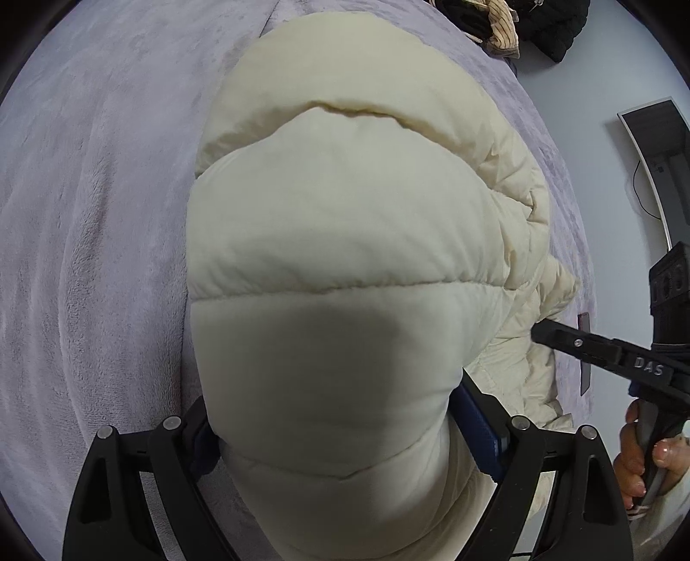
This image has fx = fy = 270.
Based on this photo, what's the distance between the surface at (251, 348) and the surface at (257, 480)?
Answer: 2.0 in
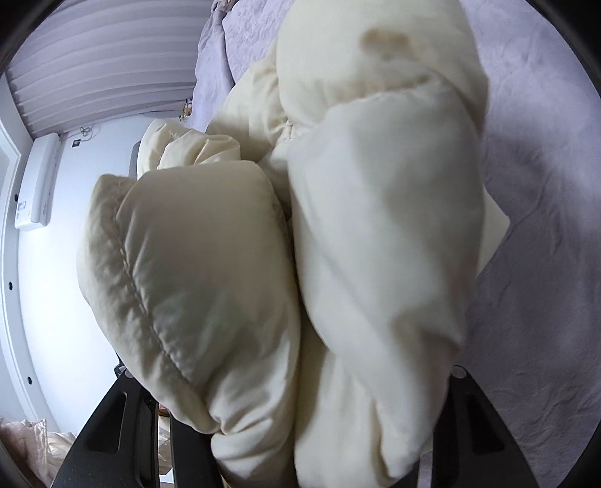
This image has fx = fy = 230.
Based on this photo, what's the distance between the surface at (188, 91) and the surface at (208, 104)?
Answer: 64.7 in
